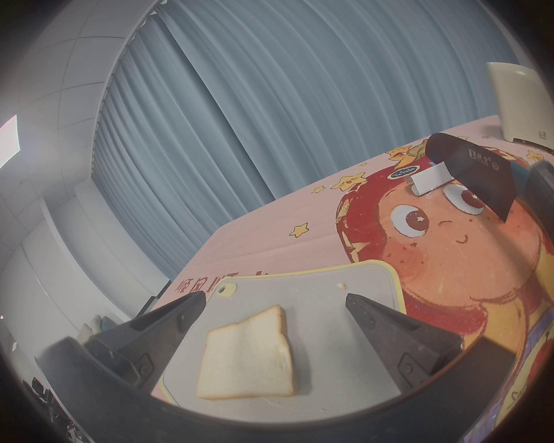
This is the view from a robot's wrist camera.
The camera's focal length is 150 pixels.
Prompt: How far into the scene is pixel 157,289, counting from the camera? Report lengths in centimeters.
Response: 240.1 cm

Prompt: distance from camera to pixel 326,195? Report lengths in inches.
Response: 12.2 in

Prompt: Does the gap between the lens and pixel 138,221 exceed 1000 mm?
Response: Yes

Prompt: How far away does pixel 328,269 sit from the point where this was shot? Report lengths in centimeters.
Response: 14.9 cm

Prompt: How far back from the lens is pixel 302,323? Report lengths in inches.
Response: 4.5 in

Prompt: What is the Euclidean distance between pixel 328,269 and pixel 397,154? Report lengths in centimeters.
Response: 34.5 cm

